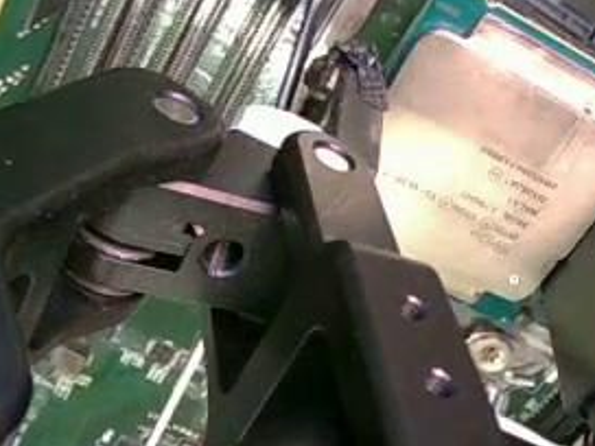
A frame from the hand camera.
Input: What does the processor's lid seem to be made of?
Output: It seems to be made of metal.
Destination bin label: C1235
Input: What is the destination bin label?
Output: The destination bin label is C1235.
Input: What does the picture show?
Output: A black robotic gripper is held over a green circuit board next to a large silver processor.
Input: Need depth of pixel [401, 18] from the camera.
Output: approx. 5.8 inches
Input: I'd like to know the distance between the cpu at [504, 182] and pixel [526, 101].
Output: approx. 0.7 inches
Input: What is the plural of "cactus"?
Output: The plural of "cactus" is "cacti" or "cactuses".
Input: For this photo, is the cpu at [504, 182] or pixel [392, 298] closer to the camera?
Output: pixel [392, 298]
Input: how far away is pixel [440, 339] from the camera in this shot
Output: approx. 3.4 inches
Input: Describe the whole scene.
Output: Black gripper parts with round pins and screw holes fill much of the view. Behind them is a green circuit board with long slots at the top left and a silver processor with printed text at the right. A shiny screw sits below the processor.
